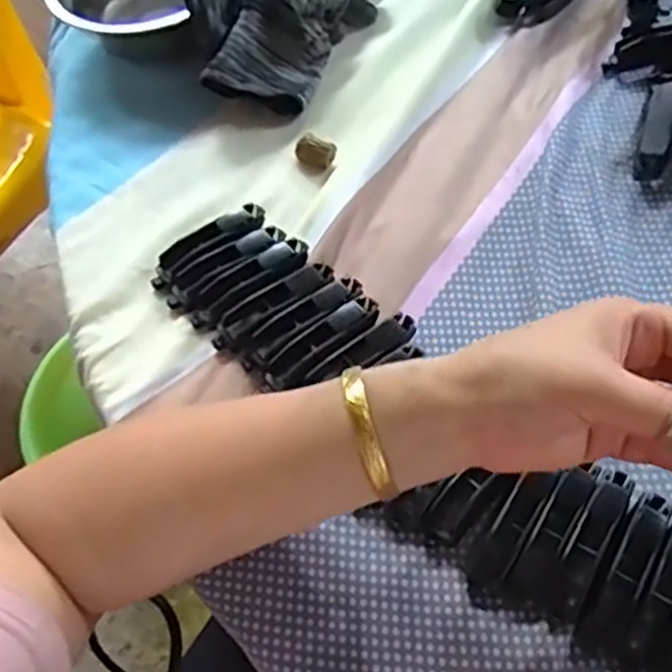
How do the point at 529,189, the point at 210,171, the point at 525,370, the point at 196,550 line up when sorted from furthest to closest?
1. the point at 210,171
2. the point at 529,189
3. the point at 196,550
4. the point at 525,370

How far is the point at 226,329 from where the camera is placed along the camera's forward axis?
413mm

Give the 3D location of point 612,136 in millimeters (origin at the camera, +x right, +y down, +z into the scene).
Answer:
(177, -128, 465)

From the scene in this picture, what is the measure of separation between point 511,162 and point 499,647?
0.285m

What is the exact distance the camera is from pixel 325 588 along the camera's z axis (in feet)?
1.139

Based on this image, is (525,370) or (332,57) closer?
(525,370)

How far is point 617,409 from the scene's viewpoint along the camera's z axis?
0.253 metres

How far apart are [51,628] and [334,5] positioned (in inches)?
16.91

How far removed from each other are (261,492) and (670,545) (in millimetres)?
183

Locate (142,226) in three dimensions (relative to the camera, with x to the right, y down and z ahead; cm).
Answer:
(-12.0, -6.9, 47.5)

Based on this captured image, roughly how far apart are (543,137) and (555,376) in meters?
0.254

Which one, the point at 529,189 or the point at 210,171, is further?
the point at 210,171

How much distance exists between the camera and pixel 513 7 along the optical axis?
0.535 meters

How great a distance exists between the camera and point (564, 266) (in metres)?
0.418

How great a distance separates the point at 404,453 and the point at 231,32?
32.6 cm

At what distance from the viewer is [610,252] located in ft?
1.375

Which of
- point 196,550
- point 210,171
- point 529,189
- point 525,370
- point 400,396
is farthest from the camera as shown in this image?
point 210,171

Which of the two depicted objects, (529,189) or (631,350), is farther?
(529,189)

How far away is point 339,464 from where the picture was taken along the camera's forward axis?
30.3 cm

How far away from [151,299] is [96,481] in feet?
0.497

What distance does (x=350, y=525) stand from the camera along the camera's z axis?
36.1 centimetres

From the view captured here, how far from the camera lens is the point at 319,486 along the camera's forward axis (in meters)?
0.309

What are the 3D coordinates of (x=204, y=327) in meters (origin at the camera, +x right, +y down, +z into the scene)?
(-0.073, -0.005, 0.425)
